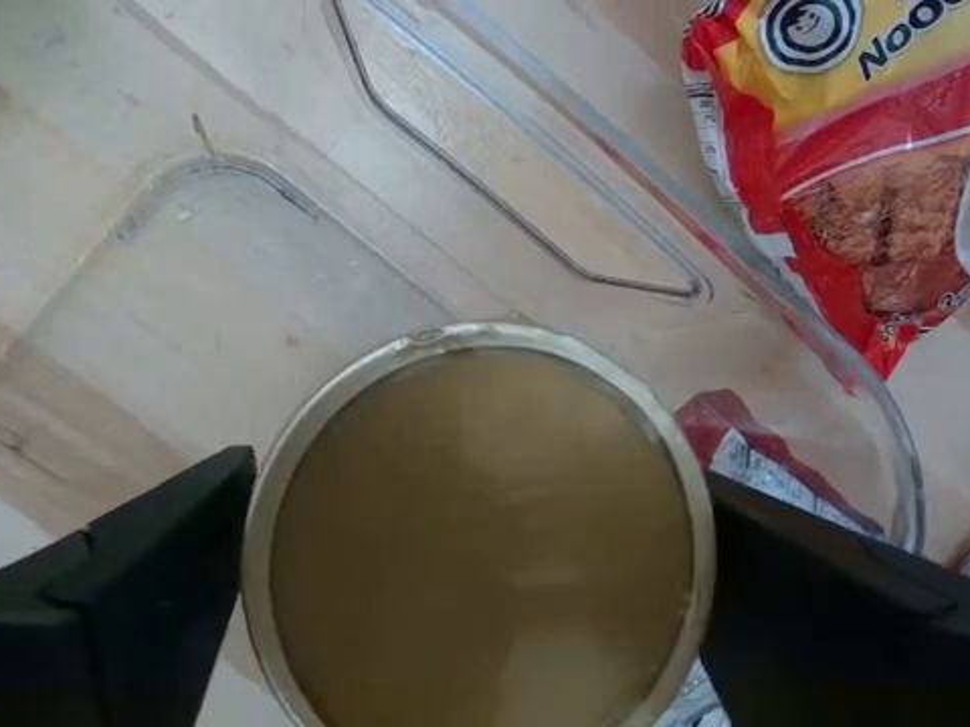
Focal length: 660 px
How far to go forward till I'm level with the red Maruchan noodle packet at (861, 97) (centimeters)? 8.6 cm ahead.
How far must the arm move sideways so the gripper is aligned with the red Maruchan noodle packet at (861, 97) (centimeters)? Best guess: 11.0 cm to the right.
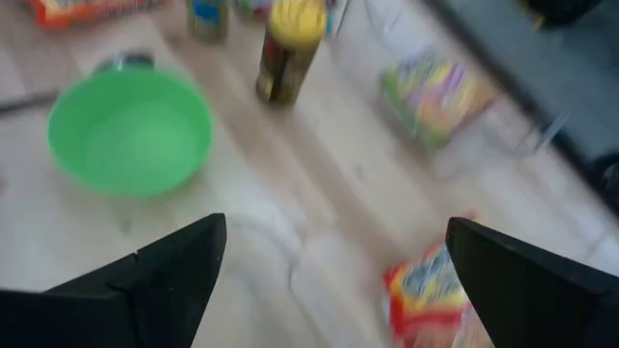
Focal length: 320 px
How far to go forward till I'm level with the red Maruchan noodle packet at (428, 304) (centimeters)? 12.0 cm ahead.
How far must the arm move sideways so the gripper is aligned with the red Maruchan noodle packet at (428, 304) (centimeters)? Best guess: 9.2 cm to the right.
